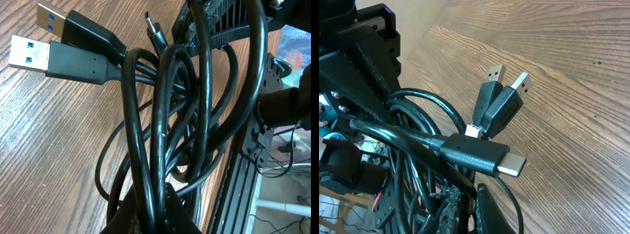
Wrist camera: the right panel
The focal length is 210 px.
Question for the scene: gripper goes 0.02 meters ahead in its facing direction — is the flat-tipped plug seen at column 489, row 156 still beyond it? Nope.
